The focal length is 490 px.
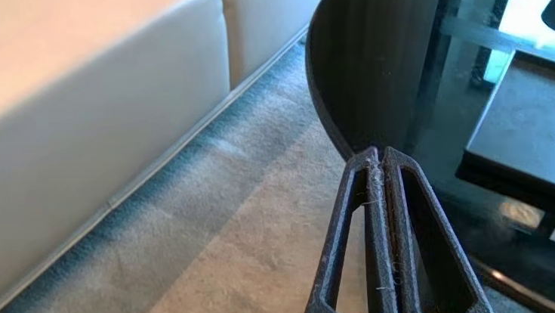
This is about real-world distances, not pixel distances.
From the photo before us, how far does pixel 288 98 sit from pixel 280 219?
1.339 feet

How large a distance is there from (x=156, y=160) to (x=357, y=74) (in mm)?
490

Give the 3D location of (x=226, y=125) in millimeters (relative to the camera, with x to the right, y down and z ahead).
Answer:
(-123, -74, 1264)

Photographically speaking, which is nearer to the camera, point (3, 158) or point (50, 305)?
point (3, 158)

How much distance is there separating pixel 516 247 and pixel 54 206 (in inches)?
25.69

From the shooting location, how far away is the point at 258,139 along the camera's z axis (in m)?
1.219

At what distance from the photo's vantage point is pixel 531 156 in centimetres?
51.0

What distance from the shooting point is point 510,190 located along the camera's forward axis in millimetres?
483

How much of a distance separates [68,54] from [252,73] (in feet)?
1.697

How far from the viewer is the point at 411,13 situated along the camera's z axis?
0.758m

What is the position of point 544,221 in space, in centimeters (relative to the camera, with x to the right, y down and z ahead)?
(25.9, 6.3, 45.1)

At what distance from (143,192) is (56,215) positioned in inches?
12.73

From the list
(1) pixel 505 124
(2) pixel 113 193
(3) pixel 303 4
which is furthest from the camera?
(3) pixel 303 4

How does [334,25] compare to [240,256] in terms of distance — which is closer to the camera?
[334,25]

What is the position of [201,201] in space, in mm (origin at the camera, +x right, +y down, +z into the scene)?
(-162, 99, 1085)

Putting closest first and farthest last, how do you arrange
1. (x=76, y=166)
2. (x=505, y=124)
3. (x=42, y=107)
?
(x=505, y=124) → (x=42, y=107) → (x=76, y=166)

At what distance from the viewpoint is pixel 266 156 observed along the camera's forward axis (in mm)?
1173

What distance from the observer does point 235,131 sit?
1243 millimetres

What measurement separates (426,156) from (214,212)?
2.040ft

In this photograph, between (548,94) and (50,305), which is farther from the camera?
(50,305)

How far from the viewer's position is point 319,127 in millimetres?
1230

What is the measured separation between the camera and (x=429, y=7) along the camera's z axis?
0.772m

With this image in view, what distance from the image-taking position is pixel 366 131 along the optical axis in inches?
21.70
